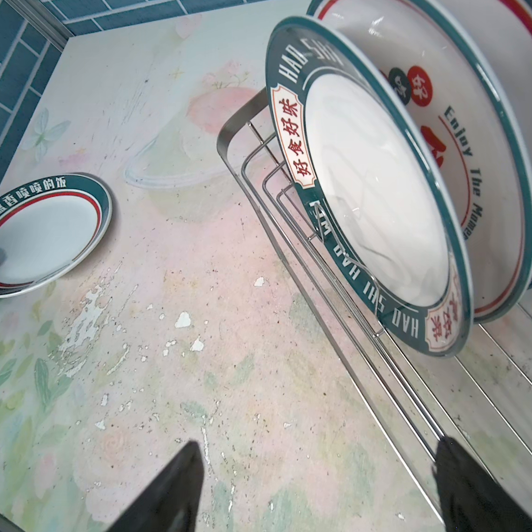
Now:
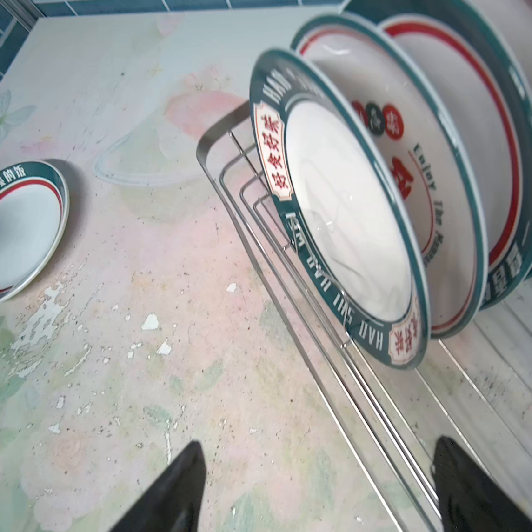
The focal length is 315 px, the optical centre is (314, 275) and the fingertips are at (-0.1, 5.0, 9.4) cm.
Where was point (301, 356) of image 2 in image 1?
[333, 348]
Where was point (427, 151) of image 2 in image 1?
[461, 114]
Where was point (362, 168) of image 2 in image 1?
[389, 141]
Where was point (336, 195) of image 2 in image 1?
[360, 178]
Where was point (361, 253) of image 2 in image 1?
[390, 237]
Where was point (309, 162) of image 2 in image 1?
[331, 146]
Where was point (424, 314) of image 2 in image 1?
[466, 294]
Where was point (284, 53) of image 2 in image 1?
[300, 19]
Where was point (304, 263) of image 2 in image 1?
[331, 252]
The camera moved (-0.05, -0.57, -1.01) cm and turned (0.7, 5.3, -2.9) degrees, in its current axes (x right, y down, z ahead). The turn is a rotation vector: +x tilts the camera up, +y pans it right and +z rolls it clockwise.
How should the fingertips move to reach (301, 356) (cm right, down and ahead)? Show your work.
Match in image 1: (333, 348)
Lens distortion: small
Corrected for the turn = (333, 348) rotated by (-0.7, -5.3, 2.9) degrees = (300, 352)
Parallax in y = 352 - 356 = -4 px, too small to triangulate
Depth ≈ 30.8 cm
Right of the camera ≈ -1.3 cm
Down from the camera ≈ 7.4 cm
Offset = (right, down, depth) - fingertips = (-1.3, 7.4, 30.8) - (-0.1, 5.0, 9.4) = (-1.2, 2.4, 21.4) cm
Would closing now pinch that exact spot? no
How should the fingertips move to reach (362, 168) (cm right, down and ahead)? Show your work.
Match in image 1: (389, 141)
Lens distortion: small, but non-square pixels can throw off triangulation
Depth ≈ 16.8 cm
Right of the camera ≈ 2.6 cm
Down from the camera ≈ -5.4 cm
Offset = (right, down, depth) - fingertips = (2.6, -5.4, 16.8) - (-0.1, 5.0, 9.4) = (2.7, -10.4, 7.4) cm
Would closing now pinch that exact spot? no
